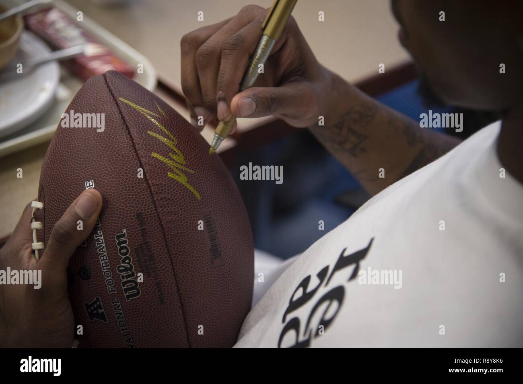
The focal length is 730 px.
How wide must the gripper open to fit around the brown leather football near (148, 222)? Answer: ~16.7 cm
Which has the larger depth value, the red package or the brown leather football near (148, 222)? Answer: the red package
